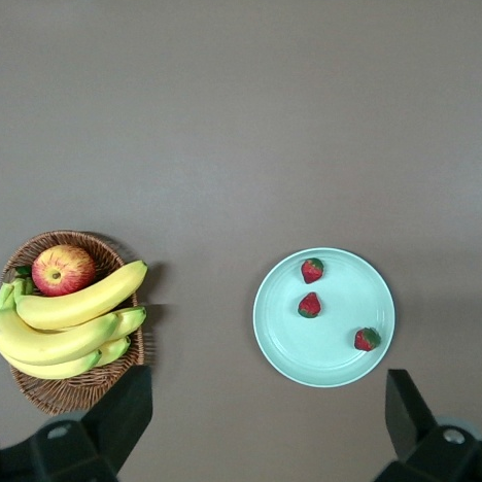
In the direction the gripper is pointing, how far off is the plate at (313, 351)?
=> approx. 40.8 centimeters
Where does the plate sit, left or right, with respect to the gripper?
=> right
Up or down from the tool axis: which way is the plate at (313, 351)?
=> down
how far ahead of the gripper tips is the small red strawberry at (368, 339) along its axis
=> approx. 38.2 centimeters
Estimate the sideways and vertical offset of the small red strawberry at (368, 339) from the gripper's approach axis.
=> right: 11.2 centimeters, down: 10.9 centimeters
